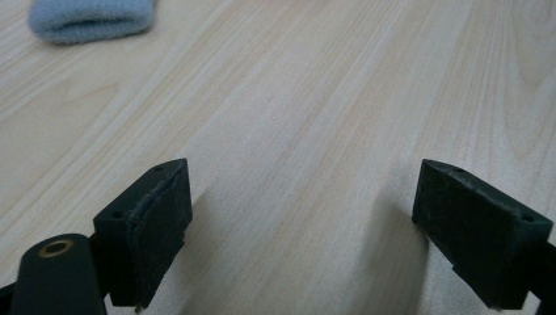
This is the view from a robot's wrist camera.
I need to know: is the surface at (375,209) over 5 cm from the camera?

yep

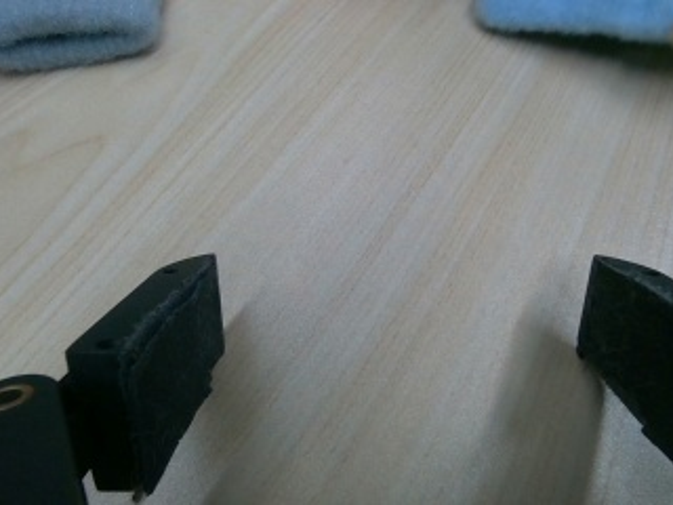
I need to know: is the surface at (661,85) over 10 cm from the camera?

yep

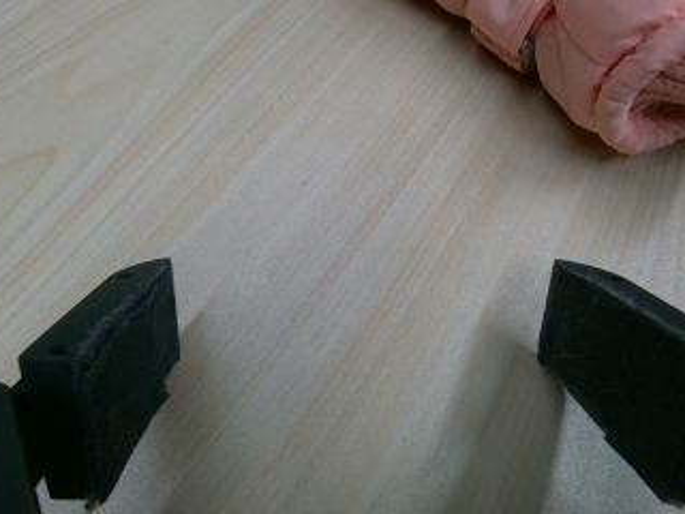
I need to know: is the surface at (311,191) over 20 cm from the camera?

nope

